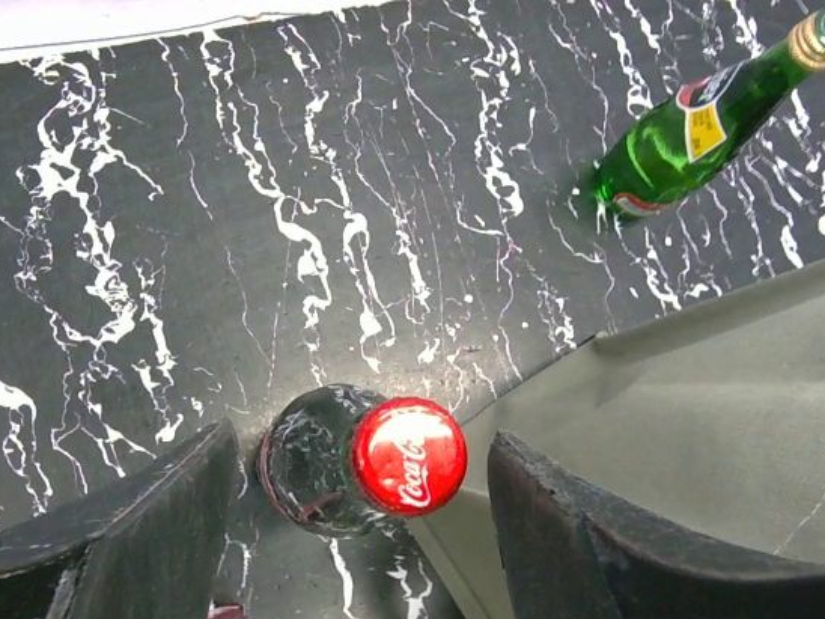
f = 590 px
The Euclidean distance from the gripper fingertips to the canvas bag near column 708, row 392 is 16.9 cm.
